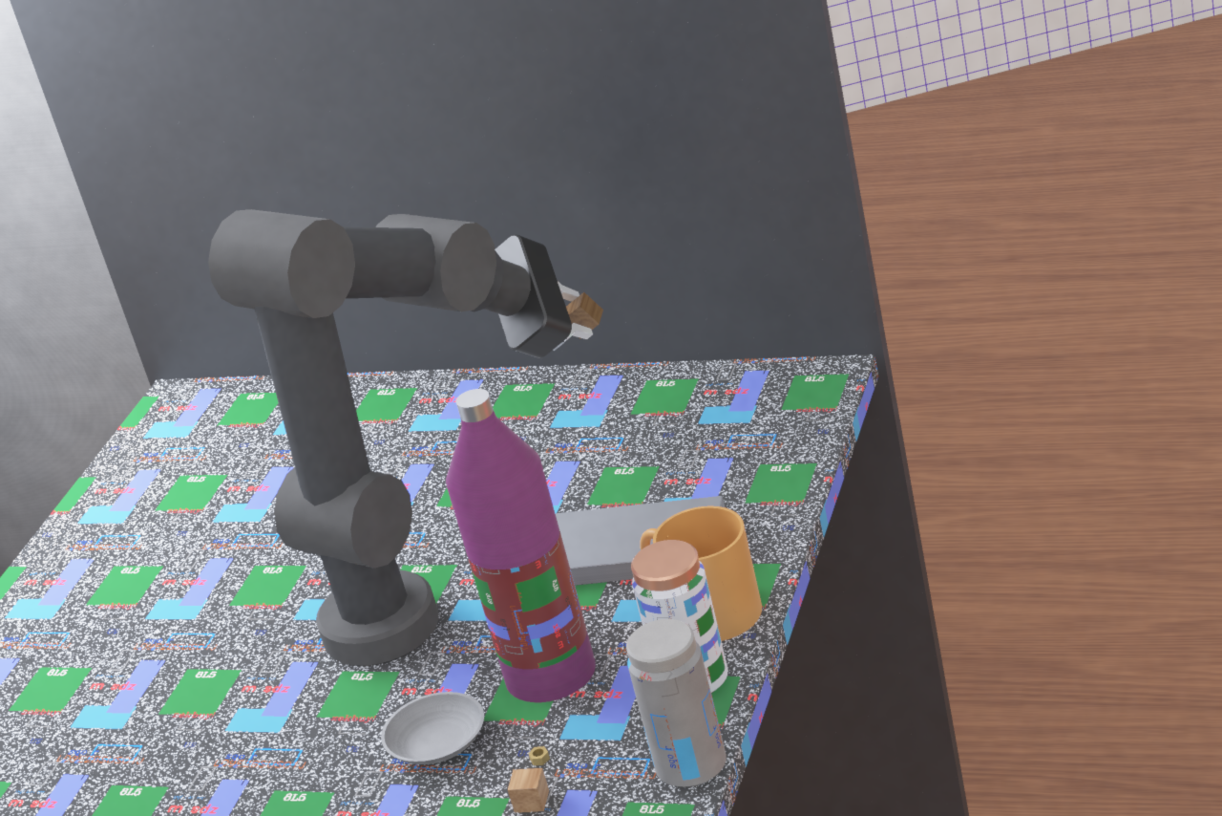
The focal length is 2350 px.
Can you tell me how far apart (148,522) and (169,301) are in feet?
1.091

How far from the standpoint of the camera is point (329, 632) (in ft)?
7.568

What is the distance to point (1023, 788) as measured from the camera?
127.40 inches

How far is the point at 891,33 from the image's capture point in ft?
16.782

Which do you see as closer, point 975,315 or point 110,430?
point 110,430

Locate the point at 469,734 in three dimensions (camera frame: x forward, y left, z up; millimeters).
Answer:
(2171, 131, -301)

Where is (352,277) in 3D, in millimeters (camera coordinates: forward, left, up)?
(2167, 238, 120)

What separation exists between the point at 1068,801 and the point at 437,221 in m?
1.356

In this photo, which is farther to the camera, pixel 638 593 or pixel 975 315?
pixel 975 315

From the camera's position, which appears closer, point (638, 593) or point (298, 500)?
point (638, 593)

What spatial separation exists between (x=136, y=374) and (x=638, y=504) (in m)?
0.948

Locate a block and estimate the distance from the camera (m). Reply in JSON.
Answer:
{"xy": [528, 790], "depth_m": 2.054}

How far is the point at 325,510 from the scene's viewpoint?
2.233m

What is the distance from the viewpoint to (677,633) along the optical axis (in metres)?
2.001

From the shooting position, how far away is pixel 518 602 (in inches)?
84.14

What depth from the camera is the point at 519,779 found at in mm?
2067

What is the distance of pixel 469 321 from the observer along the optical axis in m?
2.731

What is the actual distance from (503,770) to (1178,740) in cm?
143.7

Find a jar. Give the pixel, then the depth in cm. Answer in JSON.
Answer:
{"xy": [675, 702], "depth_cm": 199.6}
